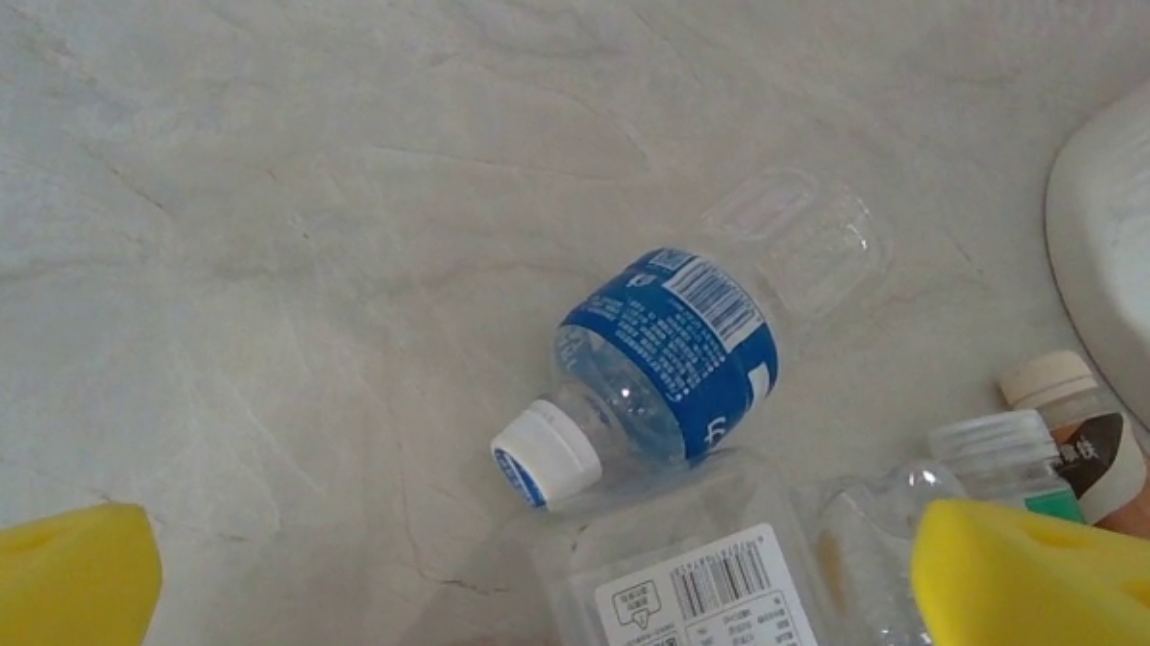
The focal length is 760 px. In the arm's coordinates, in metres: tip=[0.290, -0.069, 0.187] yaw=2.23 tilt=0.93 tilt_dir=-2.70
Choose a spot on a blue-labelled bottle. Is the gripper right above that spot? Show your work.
Blue-labelled bottle: at (674, 354)
Going straight down, the gripper lands at: (383, 589)
Gap right in the picture: about 0.074 m
Gap up in the picture: about 0.063 m
Picture right, in the arm's axes = (cos(yaw), sin(yaw)) = (cos(2.23), sin(2.23)) = (-0.612, 0.790)
Picture up, in the arm's axes = (-sin(yaw), cos(yaw)) = (-0.790, -0.612)
Move = gap right * picture right + gap up * picture up = 0.074 * (-0.612, 0.790) + 0.063 * (-0.790, -0.612) = (-0.095, 0.020) m
New position = tip + move = (0.290, -0.069) + (-0.095, 0.020) = (0.195, -0.049) m
Distance to move = sqrt((-0.095)^2 + 0.020^2) = 0.097 m
Lined up (within 0.02 m)? 0.097 >= 0.02, so no
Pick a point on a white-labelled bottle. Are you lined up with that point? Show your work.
White-labelled bottle: at (693, 623)
Going straight down, the gripper lands at: (383, 589)
Gap right in the picture: about 0.080 m
Gap up in the picture: about -0.010 m
Picture right, in the arm's axes = (cos(yaw), sin(yaw)) = (cos(2.23), sin(2.23)) = (-0.612, 0.790)
Picture up, in the arm's axes = (-sin(yaw), cos(yaw)) = (-0.790, -0.612)
Move = gap right * picture right + gap up * picture up = 0.080 * (-0.612, 0.790) + (-0.010) * (-0.790, -0.612) = (-0.041, 0.069) m
New position = tip + move = (0.290, -0.069) + (-0.041, 0.069) = (0.249, 0.000) m
Distance to move = sqrt((-0.041)^2 + 0.069^2) = 0.080 m
Lined up (within 0.02 m)? 0.080 >= 0.02, so no
